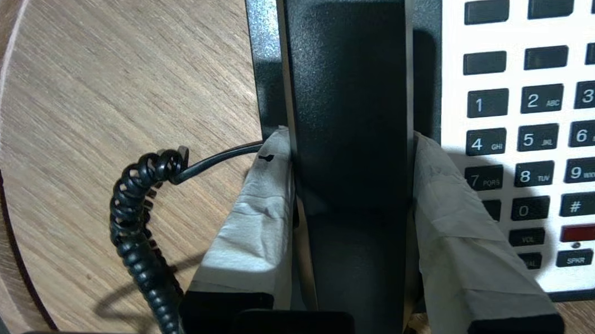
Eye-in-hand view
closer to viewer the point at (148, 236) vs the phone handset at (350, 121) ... phone handset at (350, 121)
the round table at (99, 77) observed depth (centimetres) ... 19.4
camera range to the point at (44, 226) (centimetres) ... 21.0
